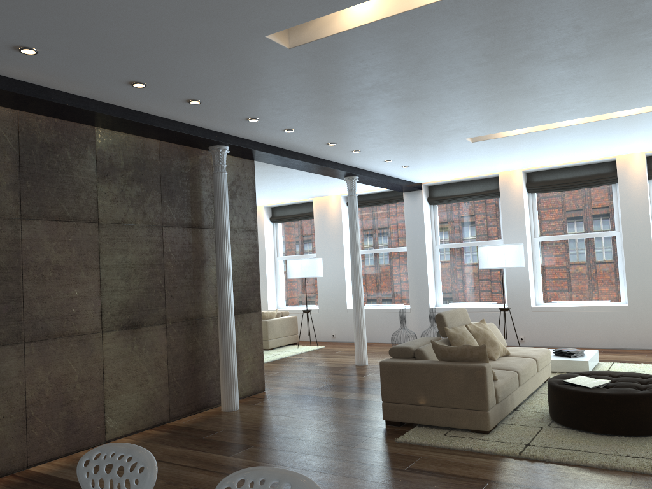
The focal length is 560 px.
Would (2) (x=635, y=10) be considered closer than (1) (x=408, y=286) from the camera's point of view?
Yes

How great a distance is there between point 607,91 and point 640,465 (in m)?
3.33

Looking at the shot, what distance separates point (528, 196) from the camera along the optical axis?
9912mm

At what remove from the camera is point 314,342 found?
11.7 metres

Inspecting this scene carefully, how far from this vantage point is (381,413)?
18.5 feet

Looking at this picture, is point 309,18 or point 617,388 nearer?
point 309,18

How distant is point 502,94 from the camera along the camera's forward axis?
524cm

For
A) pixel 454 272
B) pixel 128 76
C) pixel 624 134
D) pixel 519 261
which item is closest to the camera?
pixel 128 76

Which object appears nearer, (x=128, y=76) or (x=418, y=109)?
(x=128, y=76)

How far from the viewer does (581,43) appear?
4.10 meters

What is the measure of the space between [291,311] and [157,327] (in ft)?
21.8

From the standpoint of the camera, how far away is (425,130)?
6.44 metres

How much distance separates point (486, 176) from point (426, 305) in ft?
8.50

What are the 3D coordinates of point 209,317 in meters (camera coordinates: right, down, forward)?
(-1.31, 0.81, 6.31)

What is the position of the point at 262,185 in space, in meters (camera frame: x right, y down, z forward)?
(-1.11, -1.02, 9.76)

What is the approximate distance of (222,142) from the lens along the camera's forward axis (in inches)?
239

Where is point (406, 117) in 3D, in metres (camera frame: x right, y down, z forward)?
(0.84, -1.32, 5.85)

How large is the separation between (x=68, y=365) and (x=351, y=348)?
20.8 ft

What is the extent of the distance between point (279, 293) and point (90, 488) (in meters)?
10.8

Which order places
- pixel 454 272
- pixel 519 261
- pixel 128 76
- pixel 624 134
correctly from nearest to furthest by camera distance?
1. pixel 128 76
2. pixel 624 134
3. pixel 519 261
4. pixel 454 272

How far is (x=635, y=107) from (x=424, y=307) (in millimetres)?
5523

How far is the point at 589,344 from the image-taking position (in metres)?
9.05

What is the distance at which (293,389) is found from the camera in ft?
23.2
